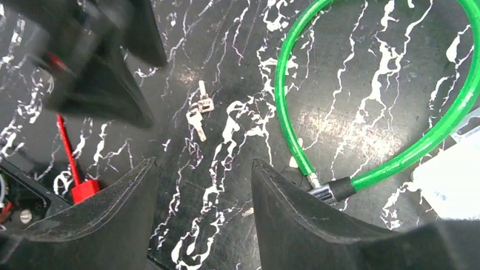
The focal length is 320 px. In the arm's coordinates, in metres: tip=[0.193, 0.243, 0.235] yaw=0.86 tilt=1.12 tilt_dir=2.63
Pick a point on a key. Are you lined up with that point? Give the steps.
Key: pixel (194, 117)
Going straight down, the gripper lands at: (278, 179)
Offset right in the picture: about -0.098 m
Offset up in the picture: about 0.077 m
Picture right, in the arm's axes = (cos(yaw), sin(yaw)) = (cos(0.86), sin(0.86)) = (0.652, 0.758)
Picture up, in the arm's axes = (-sin(yaw), cos(yaw)) = (-0.758, 0.652)
Move = offset right * picture right + offset up * picture up = -0.098 * (0.652, 0.758) + 0.077 * (-0.758, 0.652) = (-0.122, -0.024) m
Target = tip + move = (0.193, 0.243) + (-0.122, -0.024) = (0.071, 0.219) m
Distance to move = sqrt((-0.122)^2 + (-0.024)^2) = 0.124 m
Lined up (within 0.02 m)? 0.124 >= 0.02, so no
